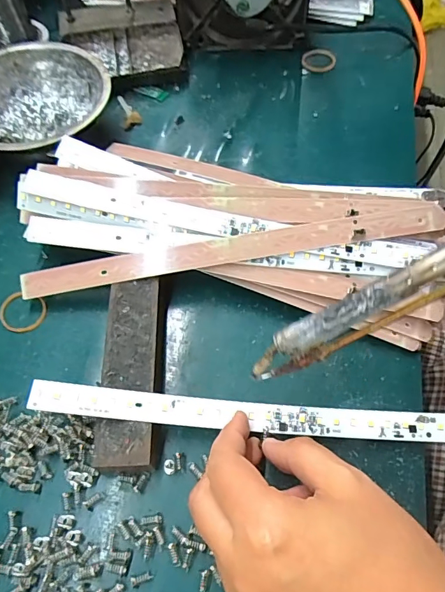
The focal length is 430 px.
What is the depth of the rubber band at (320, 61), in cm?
41.4
